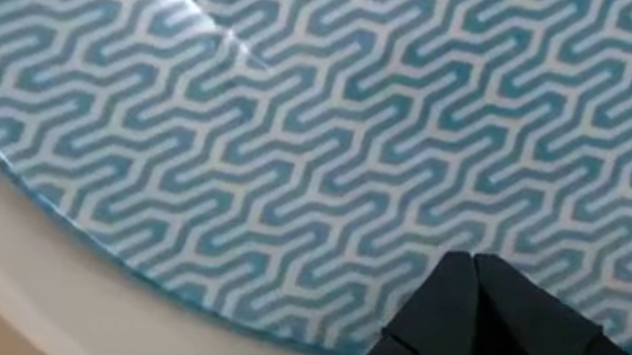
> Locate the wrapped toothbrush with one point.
not in the image
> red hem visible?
nope
